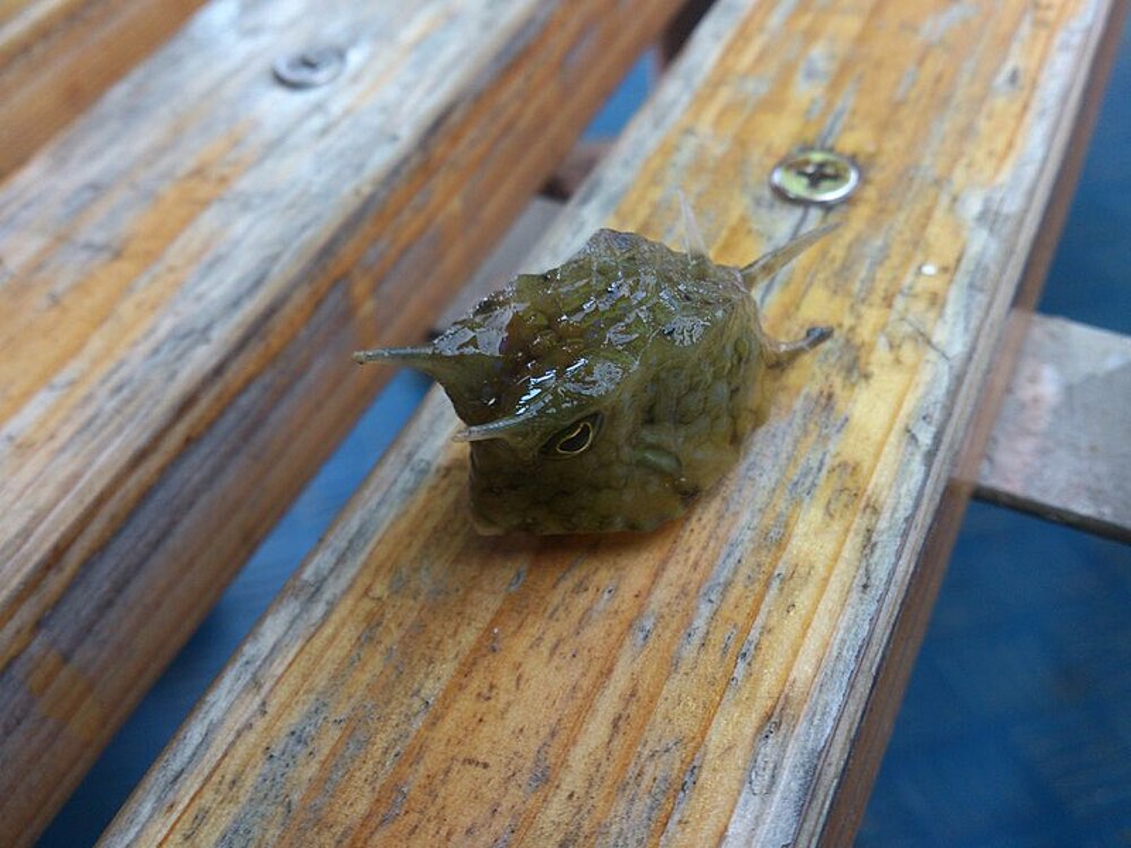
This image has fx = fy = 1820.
Depth estimate for the green sea creature at [608, 383], please. Tell me briefly. In camera coordinates, the green sea creature at [608, 383] has a depth of 0.132 m.
Tell me how far into the scene the brass screw at [815, 177] sits, measured from the camera. Tell me briefly. Measured from the camera, the brass screw at [815, 177] is 0.171 m away.
depth of point [129, 679]
Tell me briefly. The z-distance from the camera to point [129, 679] is 0.157 m.
